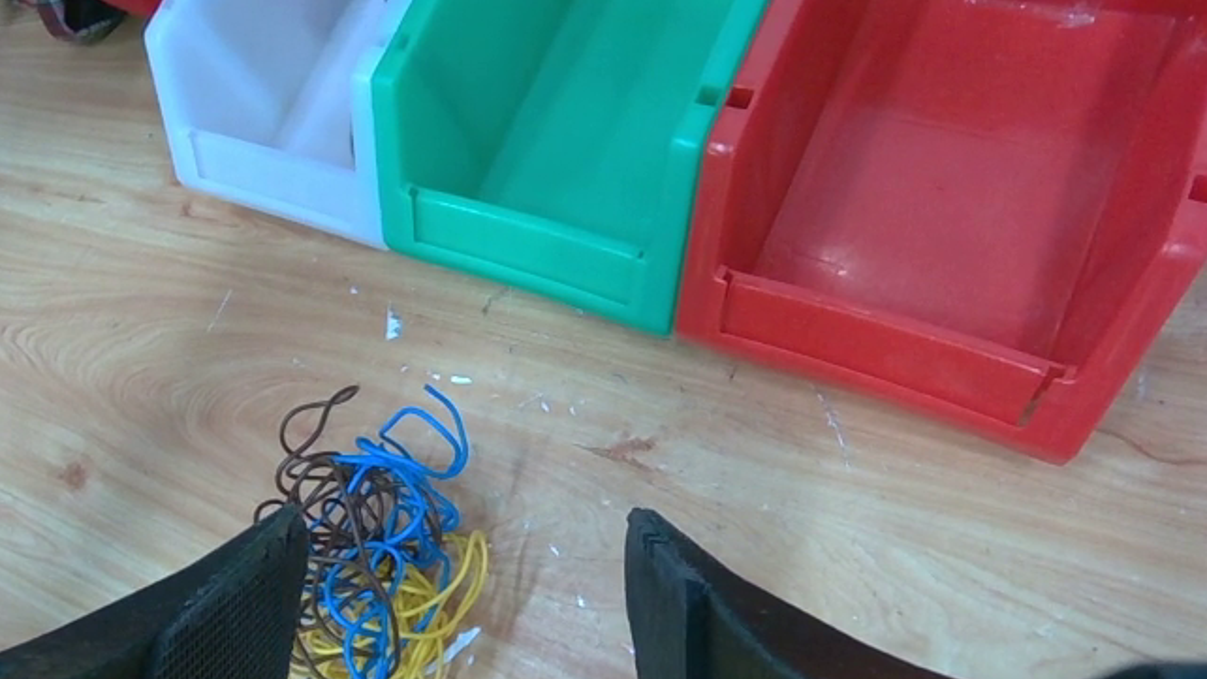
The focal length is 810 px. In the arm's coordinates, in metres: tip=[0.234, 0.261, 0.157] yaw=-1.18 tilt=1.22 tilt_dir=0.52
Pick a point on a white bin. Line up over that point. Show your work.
White bin: at (266, 44)
Spot straight below the gripper: (623, 611)
Gap right in the picture ≈ -0.146 m
Gap up in the picture ≈ 0.256 m
Picture right, in the arm's axes = (cos(yaw), sin(yaw)) = (cos(-1.18), sin(-1.18)) = (0.381, -0.925)
Picture up, in the arm's axes = (-sin(yaw), cos(yaw)) = (0.925, 0.381)
Move = gap right × picture right + gap up × picture up = -0.146 × (0.381, -0.925) + 0.256 × (0.925, 0.381) = (0.181, 0.233) m
New position = tip + move = (0.234, 0.261) + (0.181, 0.233) = (0.415, 0.494) m
Length of the move = √(0.181² + 0.233²) = 0.295 m
Already lined up (within 0.02 m)? 0.295 ≥ 0.02, so no
